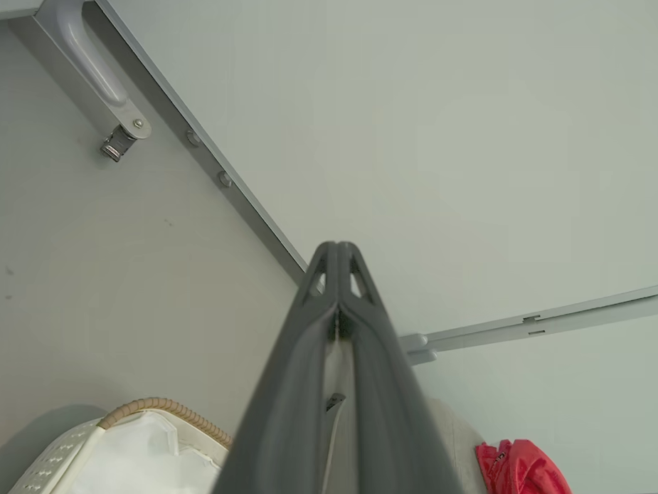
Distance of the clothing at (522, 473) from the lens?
51.3 centimeters
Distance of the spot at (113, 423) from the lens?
30.1 centimeters
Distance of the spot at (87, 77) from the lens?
43.7 centimeters
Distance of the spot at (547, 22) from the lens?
41.2 centimeters
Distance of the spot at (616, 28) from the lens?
39.6 centimeters
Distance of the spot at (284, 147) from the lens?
62.9 centimeters
